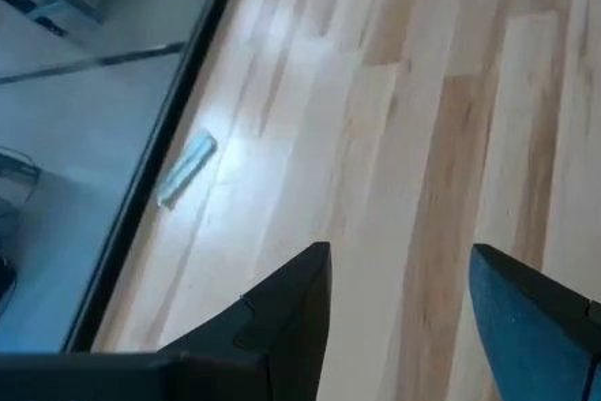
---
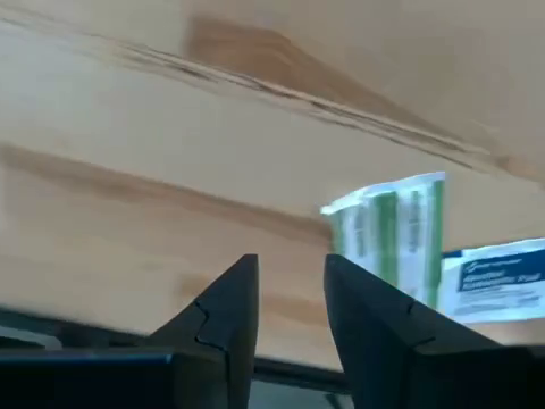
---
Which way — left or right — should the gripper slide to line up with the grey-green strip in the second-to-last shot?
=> Left
